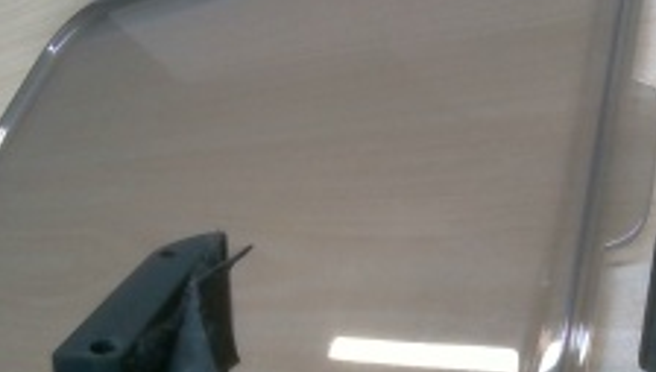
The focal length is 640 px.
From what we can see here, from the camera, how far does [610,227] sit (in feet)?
0.456

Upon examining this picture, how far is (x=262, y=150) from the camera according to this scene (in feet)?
0.733

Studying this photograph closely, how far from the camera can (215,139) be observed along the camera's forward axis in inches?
9.55

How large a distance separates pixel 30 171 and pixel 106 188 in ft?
0.229

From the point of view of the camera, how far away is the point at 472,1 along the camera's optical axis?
0.203m

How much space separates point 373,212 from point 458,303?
0.134 feet

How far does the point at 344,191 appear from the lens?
191mm

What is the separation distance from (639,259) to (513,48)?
0.077 meters

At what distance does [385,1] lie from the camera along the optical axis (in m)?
0.228

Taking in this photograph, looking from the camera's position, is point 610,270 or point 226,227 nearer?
point 610,270

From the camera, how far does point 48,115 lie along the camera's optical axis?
1.101 ft

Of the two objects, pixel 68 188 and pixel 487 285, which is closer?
pixel 487 285

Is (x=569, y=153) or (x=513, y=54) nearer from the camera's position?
(x=569, y=153)

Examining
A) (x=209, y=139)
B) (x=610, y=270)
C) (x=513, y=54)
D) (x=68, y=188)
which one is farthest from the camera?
(x=68, y=188)

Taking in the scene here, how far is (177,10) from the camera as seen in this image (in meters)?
0.315

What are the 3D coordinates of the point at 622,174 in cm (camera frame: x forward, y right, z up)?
(14.4, 6.9, 0.3)

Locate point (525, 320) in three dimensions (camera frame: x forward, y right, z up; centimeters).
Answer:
(13.9, 4.5, -3.0)

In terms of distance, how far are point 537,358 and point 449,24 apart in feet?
0.373

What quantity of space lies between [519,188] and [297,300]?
0.225 feet

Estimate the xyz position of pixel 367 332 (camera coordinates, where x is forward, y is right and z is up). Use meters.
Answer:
(0.161, 0.010, -0.037)

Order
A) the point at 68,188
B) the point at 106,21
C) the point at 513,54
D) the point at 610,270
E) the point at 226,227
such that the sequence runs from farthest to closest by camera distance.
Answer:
the point at 106,21 > the point at 68,188 > the point at 226,227 > the point at 513,54 > the point at 610,270

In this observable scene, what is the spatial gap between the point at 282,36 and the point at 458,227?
12.4 centimetres

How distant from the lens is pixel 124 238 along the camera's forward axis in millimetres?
243
